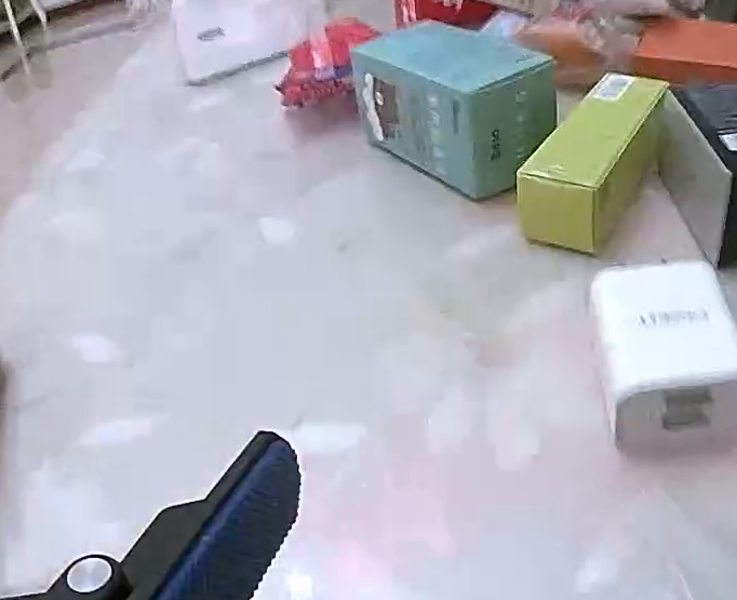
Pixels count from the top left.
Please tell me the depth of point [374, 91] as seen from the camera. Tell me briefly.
Close to 11.2 inches.
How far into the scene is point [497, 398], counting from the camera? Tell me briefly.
The camera is 7.3 inches from point [497, 398].
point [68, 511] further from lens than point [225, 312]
No.
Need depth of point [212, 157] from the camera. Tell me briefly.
It's roughly 13.3 inches from the lens.
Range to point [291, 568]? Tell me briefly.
Maybe 6.3 inches.
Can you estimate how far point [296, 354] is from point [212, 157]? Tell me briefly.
Close to 6.4 inches.
